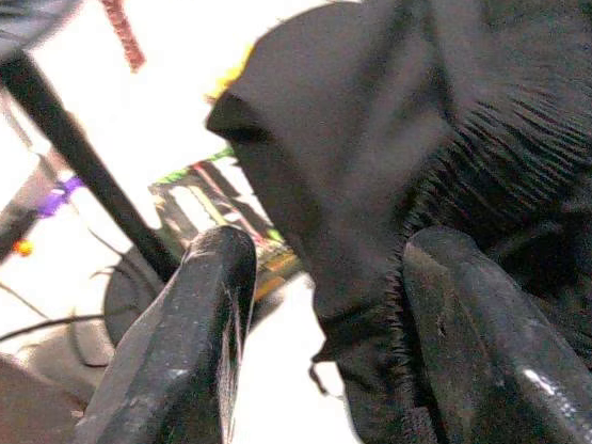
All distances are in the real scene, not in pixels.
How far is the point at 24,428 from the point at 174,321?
0.33m

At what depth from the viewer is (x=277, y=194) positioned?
175mm

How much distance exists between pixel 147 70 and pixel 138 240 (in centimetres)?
57.5

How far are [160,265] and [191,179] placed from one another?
156 mm

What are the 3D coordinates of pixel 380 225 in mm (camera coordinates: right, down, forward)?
(25, 1, 125)

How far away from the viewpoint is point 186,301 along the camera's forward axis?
66mm

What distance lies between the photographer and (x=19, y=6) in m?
0.25

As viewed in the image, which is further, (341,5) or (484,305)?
(341,5)

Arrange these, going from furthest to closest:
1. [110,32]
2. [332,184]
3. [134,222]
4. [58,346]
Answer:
[110,32]
[58,346]
[134,222]
[332,184]

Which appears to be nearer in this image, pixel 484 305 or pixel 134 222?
pixel 484 305

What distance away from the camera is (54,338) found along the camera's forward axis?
770 mm

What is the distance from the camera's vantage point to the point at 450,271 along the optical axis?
74 millimetres

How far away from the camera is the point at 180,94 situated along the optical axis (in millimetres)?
987

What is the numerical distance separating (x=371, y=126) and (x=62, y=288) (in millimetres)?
830

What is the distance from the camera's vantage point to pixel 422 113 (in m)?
0.14

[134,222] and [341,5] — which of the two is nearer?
[341,5]

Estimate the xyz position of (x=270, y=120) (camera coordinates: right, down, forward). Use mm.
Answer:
(-10, -38, 162)

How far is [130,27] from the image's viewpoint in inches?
38.63

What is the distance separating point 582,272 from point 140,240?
23.56 inches

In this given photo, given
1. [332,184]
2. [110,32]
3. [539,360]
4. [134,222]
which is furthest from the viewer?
[110,32]

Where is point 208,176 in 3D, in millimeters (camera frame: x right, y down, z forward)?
(-150, -77, 743)

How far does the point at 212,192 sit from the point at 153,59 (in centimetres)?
52.0

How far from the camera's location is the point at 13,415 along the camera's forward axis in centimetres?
31.4
